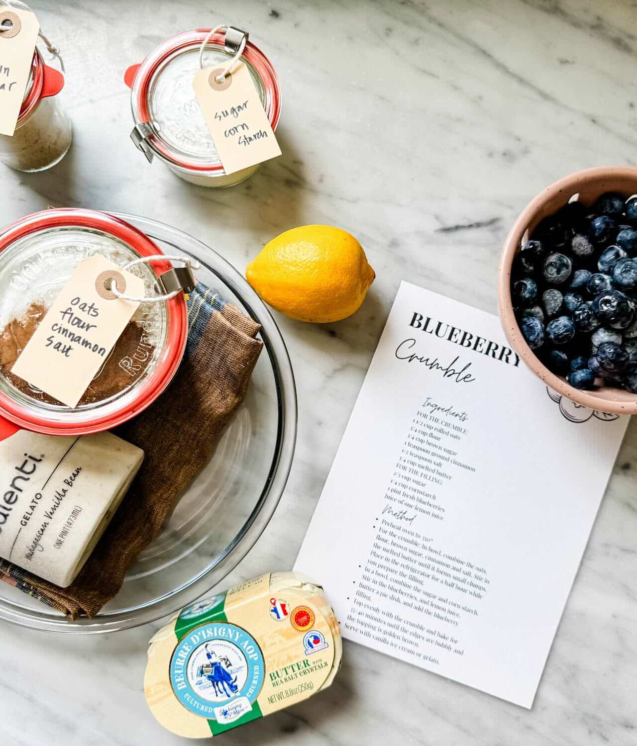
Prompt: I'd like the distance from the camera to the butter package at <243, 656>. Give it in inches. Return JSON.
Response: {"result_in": 22.4}

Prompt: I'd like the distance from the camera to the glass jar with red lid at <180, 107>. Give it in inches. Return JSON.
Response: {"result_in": 22.4}

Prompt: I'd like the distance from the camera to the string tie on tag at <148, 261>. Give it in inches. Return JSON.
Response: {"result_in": 20.1}

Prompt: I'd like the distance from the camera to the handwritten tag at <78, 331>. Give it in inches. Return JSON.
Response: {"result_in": 19.7}

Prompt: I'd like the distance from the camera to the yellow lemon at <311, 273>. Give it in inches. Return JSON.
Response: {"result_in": 22.1}

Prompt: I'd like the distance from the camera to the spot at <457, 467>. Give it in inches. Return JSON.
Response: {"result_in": 24.3}

